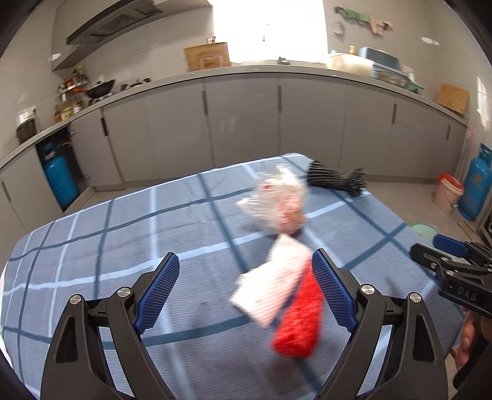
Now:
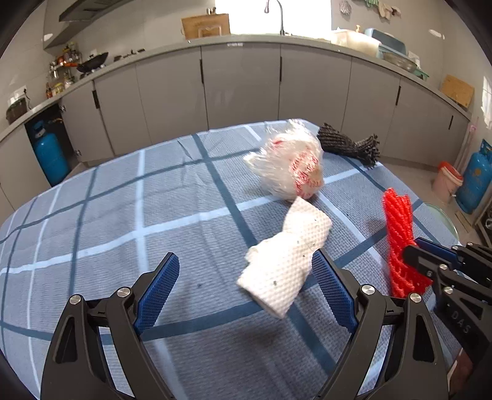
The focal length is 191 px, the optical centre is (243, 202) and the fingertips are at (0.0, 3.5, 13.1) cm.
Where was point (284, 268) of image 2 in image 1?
[267, 290]
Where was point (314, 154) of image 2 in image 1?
[296, 196]
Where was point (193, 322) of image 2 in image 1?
[196, 331]
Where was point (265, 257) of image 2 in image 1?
[252, 282]
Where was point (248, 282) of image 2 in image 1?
[238, 300]
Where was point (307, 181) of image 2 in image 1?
[292, 220]
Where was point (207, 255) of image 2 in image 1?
[209, 280]
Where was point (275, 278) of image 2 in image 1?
[260, 297]
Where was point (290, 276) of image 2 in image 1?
[271, 296]
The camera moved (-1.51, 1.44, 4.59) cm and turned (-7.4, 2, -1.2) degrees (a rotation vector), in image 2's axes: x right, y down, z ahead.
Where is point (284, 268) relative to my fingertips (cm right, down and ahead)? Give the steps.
In image 1: (267, 290)
Lens distortion: small
Corrected for the turn = (267, 290) rotated by (7.4, -2, 1.2) degrees = (258, 262)
Shift in x = 258 - 284 = -26 px
Pixels from centre = 258 - 243 = 15 px
Depth = (focal length · move right - pixels from centre · move ahead) / shift = (191 · (-1.51) - 15 · 4.59) / (-26) = (-288.41 - 68.85) / (-26) = -357.26 / (-26) = 13.7 cm
Right of the camera ≈ 3.1 cm
Down from the camera ≈ 5.1 cm
Offset = (right, down, depth) - fingertips = (3.1, 5.1, 13.7) - (0.0, 3.5, 13.1) = (3.1, 1.6, 0.6) cm
Is that point where the fingertips would close? maybe
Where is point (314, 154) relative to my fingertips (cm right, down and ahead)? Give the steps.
In image 1: (296, 196)
Lens distortion: too large to triangulate
Depth ≈ 18.8 cm
Right of the camera ≈ 7.5 cm
Down from the camera ≈ -5.1 cm
Offset = (right, down, depth) - fingertips = (7.5, -5.1, 18.8) - (0.0, 3.5, 13.1) = (7.5, -8.6, 5.7) cm
Is that point where the fingertips would close? no
